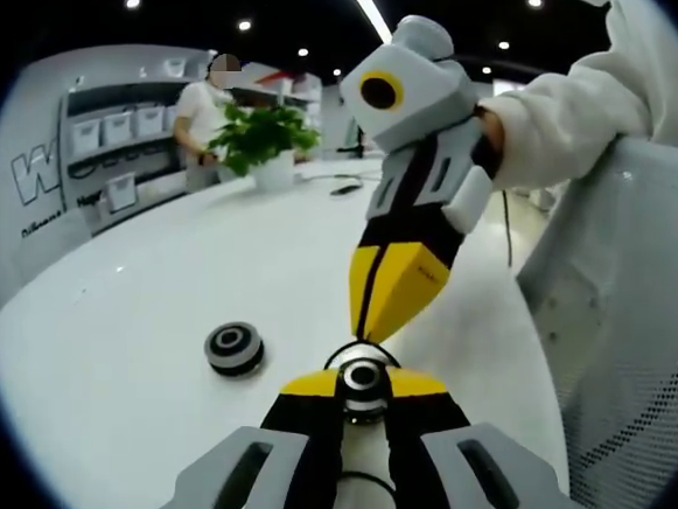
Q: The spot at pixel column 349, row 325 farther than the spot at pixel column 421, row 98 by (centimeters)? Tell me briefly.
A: About 7.4 cm further away.
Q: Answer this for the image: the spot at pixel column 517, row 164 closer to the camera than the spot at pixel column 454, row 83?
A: No.
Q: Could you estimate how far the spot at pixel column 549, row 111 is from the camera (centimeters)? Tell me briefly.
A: 12.2 cm, roughly.
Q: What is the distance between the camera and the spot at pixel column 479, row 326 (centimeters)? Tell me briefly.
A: Estimated at 16.7 cm.
